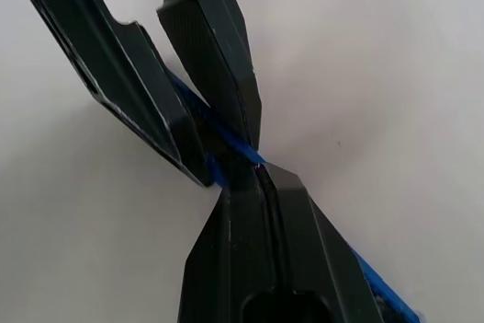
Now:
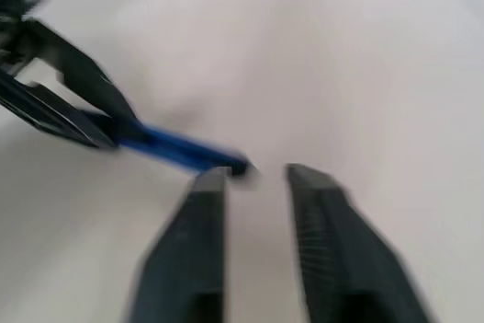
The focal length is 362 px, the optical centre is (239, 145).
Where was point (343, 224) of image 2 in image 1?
on the gripper
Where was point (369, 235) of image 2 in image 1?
on the gripper
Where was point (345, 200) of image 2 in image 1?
on the gripper
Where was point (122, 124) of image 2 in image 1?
moved
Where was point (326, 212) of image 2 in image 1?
on the gripper
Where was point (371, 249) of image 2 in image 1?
on the gripper
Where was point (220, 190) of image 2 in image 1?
on the gripper
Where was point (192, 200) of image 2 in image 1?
on the gripper
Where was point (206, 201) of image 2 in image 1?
on the gripper
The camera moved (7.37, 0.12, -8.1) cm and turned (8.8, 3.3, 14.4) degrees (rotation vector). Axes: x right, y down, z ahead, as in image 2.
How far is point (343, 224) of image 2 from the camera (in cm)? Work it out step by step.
Same point in image 1: it moves with the camera, so can't triangulate
Estimated depth ≈ 6.9 cm
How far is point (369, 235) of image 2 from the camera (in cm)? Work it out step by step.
Same point in image 1: it moves with the camera, so can't triangulate
Estimated depth ≈ 6.8 cm
